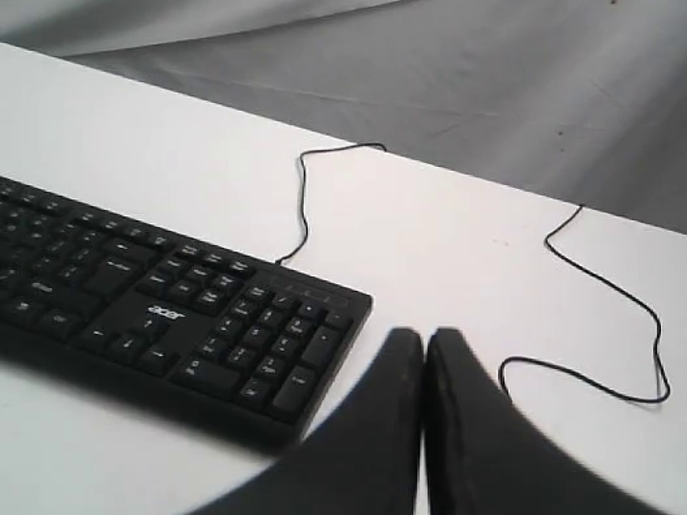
What is the fingertip distance to the keyboard at (224, 342)?
Options: 0.42 meters | 0.61 meters | 0.30 meters
0.30 meters
